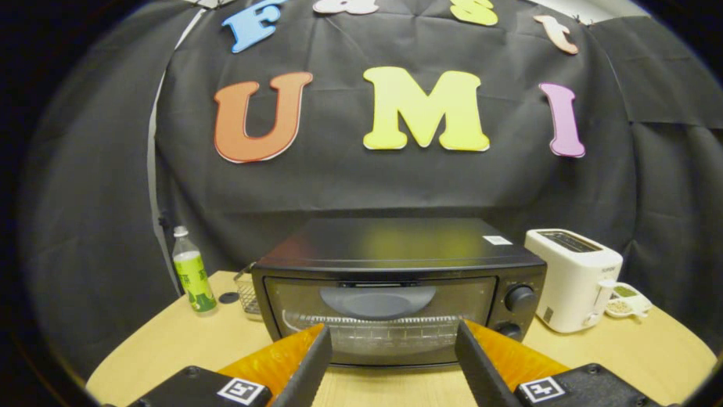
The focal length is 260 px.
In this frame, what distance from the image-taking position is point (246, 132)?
2.116 feet

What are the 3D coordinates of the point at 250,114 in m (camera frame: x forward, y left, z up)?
(0.648, 0.321, 0.298)

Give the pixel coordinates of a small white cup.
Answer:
(625, 304)

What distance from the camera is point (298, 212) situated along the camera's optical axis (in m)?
0.628

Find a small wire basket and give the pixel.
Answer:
(248, 292)

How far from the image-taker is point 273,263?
0.815 ft

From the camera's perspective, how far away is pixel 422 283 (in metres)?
0.227

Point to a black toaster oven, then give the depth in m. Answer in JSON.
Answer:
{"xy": [399, 288], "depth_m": 0.226}

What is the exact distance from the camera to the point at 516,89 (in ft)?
2.076

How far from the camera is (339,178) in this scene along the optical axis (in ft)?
2.062

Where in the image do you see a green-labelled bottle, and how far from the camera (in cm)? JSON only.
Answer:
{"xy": [192, 272], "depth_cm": 38.7}

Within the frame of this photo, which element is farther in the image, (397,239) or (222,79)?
(222,79)

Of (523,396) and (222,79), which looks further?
(222,79)

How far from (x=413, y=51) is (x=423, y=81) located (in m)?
0.145

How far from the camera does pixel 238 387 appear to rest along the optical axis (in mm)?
59

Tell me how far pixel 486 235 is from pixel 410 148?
38.2 centimetres

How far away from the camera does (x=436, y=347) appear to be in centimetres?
24.3

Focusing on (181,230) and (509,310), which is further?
(181,230)

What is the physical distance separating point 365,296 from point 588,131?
3.158ft

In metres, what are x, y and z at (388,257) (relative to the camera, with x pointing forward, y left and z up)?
(0.251, -0.027, -0.062)

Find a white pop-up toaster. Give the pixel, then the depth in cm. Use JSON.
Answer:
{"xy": [573, 279], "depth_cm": 26.6}

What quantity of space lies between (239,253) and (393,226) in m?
0.493
